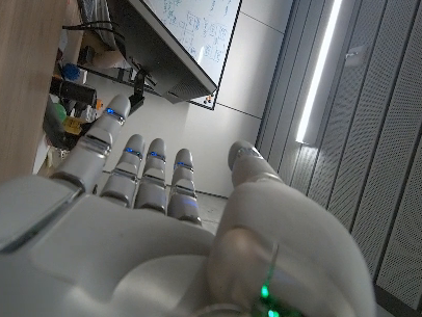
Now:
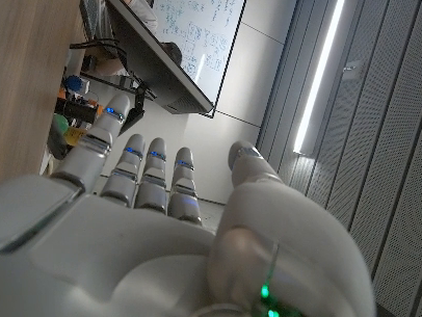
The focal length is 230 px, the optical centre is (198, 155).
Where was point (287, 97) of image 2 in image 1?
[288, 86]
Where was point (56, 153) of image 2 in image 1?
[54, 140]
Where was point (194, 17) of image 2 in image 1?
[193, 6]
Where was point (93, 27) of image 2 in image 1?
[89, 14]
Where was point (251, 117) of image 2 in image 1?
[251, 109]
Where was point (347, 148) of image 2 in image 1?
[351, 135]
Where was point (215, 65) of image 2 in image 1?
[214, 56]
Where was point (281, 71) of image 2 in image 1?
[281, 60]
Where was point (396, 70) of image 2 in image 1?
[401, 53]
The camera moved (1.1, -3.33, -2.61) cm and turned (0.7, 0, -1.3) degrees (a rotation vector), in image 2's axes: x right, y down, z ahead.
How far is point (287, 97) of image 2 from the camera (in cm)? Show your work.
In image 1: (288, 86)
Lens distortion: small, but non-square pixels can throw off triangulation
Depth by eye ≈ 222.0 cm
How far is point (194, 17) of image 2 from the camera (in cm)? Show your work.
In image 1: (193, 6)
Lens distortion: small, but non-square pixels can throw off triangulation
Depth by eye ≈ 196.4 cm
